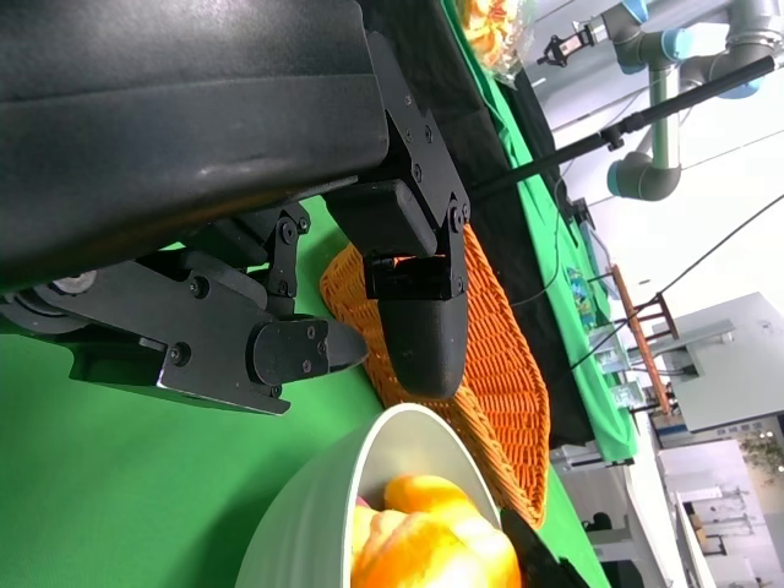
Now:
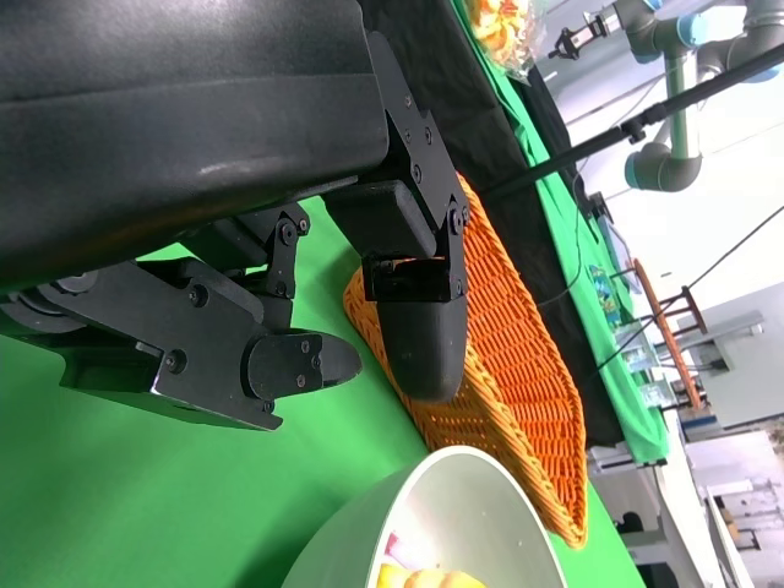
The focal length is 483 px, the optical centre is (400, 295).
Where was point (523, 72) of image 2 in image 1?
[510, 76]
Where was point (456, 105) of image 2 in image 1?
[443, 105]
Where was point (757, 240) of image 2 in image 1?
[732, 252]
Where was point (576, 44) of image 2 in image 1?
[564, 52]
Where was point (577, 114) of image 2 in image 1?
[564, 121]
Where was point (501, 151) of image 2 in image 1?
[485, 152]
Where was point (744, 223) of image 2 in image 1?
[720, 235]
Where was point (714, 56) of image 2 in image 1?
[697, 71]
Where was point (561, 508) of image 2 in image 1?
[520, 491]
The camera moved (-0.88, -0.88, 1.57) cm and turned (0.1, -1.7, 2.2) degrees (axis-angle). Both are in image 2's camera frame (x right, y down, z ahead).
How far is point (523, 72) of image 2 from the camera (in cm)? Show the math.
In image 1: (510, 76)
Lens distortion: small
Corrected for the turn = (510, 76) rotated by (-0.1, 1.7, -2.2) degrees = (517, 71)
Shift in x = 517 - 523 = -6 px, too small to triangulate
Estimated depth: about 90.6 cm
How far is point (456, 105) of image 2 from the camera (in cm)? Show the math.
In image 1: (443, 105)
Lens distortion: small
Corrected for the turn = (443, 105) rotated by (-0.1, 1.7, -2.2) degrees = (450, 104)
Shift in x = 450 - 456 = -6 px, too small to triangulate
Estimated depth: about 80.2 cm
